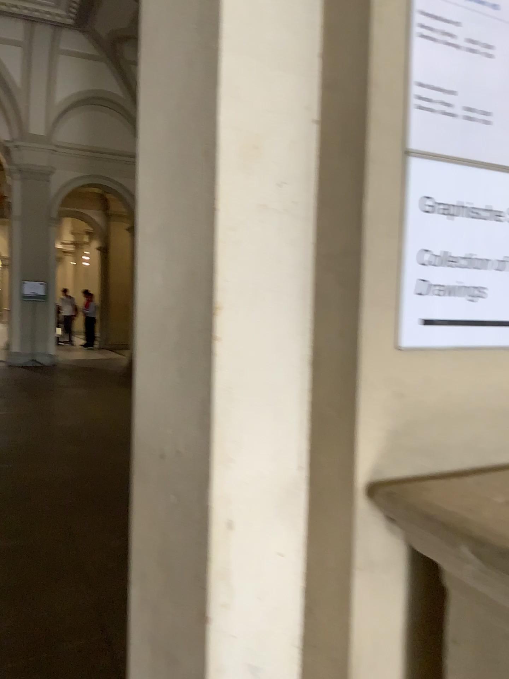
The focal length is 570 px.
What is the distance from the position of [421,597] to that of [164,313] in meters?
0.67

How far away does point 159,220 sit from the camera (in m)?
1.17

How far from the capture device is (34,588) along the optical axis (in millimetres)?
2545

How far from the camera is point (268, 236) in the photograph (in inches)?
36.2

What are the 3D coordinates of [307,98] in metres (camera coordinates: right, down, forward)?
(0.09, -0.40, 0.96)

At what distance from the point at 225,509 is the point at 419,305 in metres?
0.47

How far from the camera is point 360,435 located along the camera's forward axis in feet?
2.96

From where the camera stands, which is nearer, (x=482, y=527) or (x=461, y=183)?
(x=482, y=527)

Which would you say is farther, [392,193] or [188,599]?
[188,599]

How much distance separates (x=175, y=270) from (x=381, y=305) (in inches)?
18.0

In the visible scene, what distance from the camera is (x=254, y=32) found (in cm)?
91

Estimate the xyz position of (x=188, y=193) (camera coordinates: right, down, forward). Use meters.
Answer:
(-0.11, -0.24, 0.99)

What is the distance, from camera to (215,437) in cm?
95

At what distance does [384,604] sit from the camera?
0.93 m

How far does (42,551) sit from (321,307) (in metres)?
2.63

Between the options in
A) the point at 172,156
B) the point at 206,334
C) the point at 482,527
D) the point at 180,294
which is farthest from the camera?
the point at 172,156

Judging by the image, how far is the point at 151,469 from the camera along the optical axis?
1.15 m

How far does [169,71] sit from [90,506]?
3116 millimetres

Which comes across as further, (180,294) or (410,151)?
(180,294)

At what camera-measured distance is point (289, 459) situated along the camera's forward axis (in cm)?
97

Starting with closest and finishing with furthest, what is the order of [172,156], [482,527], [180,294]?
1. [482,527]
2. [180,294]
3. [172,156]

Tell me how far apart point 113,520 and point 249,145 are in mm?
2915

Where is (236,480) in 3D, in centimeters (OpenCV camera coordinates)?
(-3, 25, 96)
